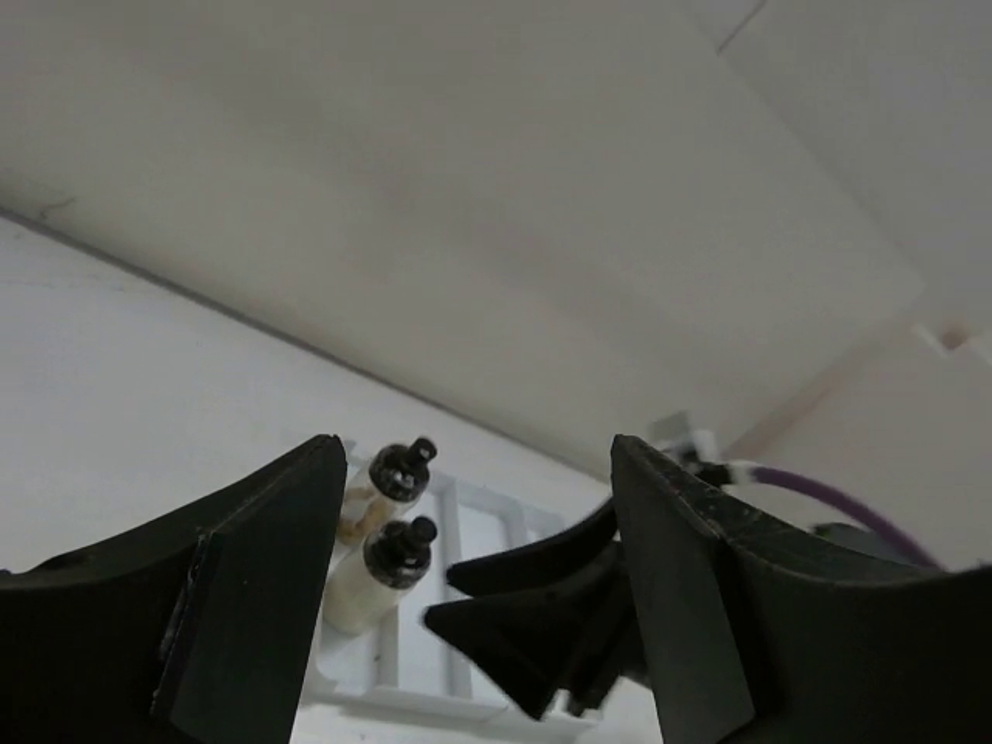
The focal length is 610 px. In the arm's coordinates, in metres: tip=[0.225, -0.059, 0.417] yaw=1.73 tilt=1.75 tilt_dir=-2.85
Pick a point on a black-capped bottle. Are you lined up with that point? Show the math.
Black-capped bottle: pixel (369, 582)
Going straight down, the gripper lands: below the picture
Offset right in the picture ≈ 0.121 m
Offset up in the picture ≈ 0.191 m
Picture right, in the arm's axes = (cos(yaw), sin(yaw)) = (cos(1.73), sin(1.73)) = (-0.159, 0.987)
Picture up, in the arm's axes = (-sin(yaw), cos(yaw)) = (-0.987, -0.159)
Move = offset right × picture right + offset up × picture up = 0.121 × (-0.159, 0.987) + 0.191 × (-0.987, -0.159) = (-0.208, 0.089) m
Target = tip + move = (0.225, -0.059) + (-0.208, 0.089) = (0.017, 0.030) m
Length of the move = √((-0.208)² + 0.089²) = 0.226 m
Lined up (within 0.02 m)? 0.226 ≥ 0.02, so no
